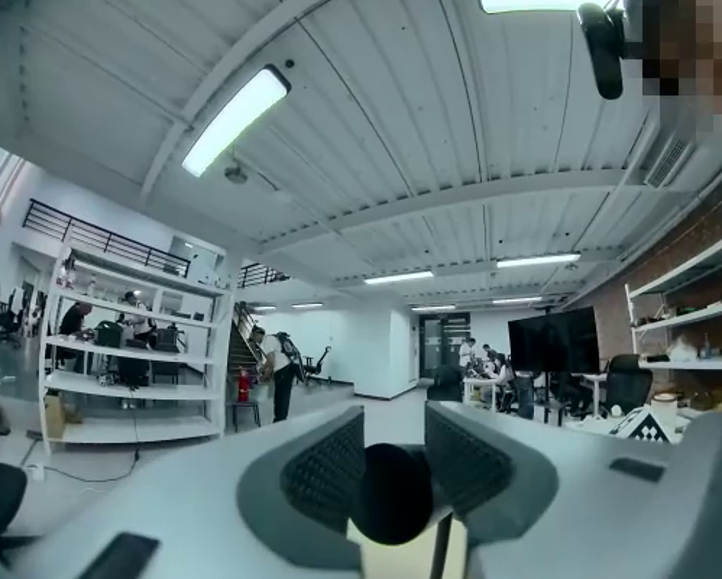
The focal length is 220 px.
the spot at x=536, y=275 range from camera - 389.0 cm.
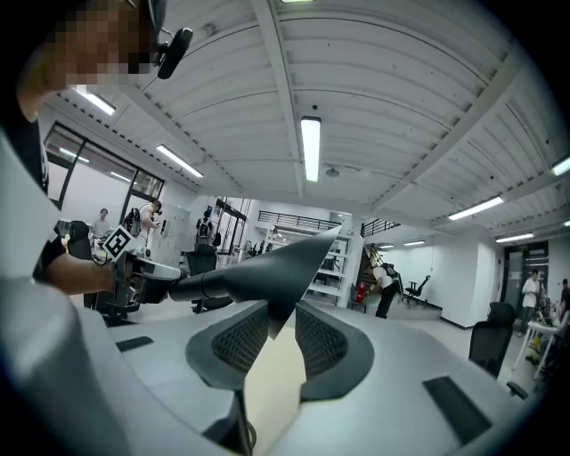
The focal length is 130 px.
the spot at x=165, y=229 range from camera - 314.8 cm.
